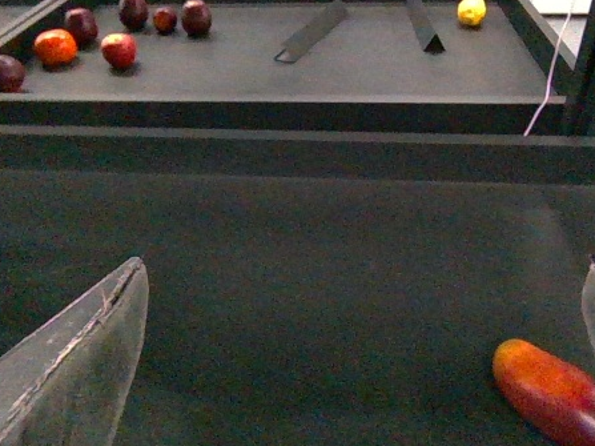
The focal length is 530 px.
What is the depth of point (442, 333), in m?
0.575
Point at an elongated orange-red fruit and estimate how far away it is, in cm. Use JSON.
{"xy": [557, 397], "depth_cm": 46.3}
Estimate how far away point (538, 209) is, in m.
0.750
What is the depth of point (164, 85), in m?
1.062
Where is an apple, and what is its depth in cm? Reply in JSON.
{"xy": [119, 51], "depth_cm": 112.1}
